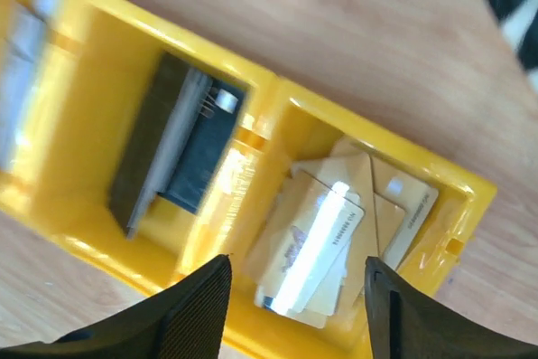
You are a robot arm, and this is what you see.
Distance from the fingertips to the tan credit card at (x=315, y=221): 11.5 cm.
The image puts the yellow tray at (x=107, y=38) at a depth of 22.3 cm.
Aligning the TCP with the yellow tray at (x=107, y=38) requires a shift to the left.
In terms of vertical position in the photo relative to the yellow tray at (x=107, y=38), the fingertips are further down.
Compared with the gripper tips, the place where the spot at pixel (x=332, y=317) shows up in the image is lower.
